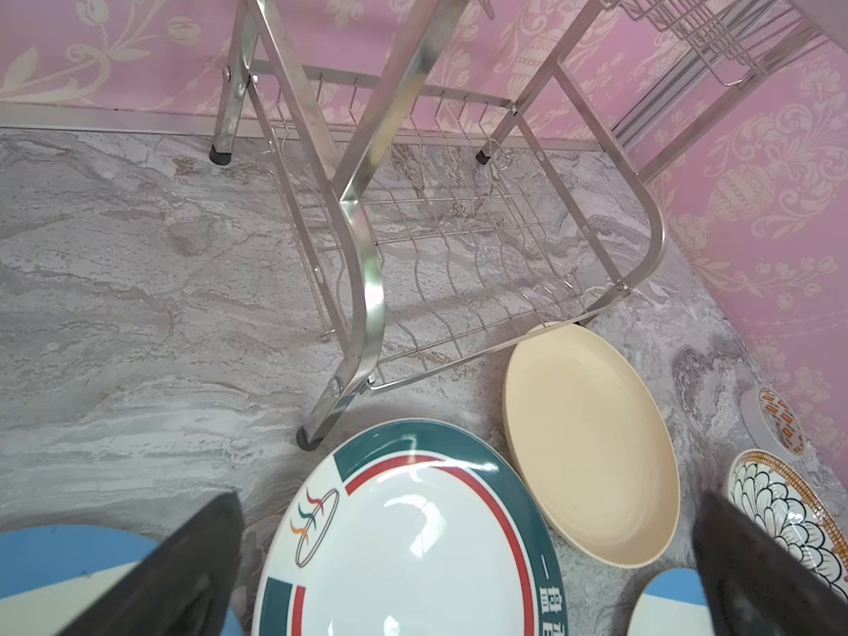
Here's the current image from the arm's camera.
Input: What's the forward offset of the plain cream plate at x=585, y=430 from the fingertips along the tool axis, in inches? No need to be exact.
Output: Around 10 inches forward.
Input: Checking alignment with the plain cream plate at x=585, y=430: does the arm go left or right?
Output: I'd say right.
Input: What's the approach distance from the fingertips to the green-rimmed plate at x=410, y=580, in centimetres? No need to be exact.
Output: 12 centimetres more.
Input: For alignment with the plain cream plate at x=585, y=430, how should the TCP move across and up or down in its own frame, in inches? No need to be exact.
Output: Move the gripper 5 inches right and 10 inches down.
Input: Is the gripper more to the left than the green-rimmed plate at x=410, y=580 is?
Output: No
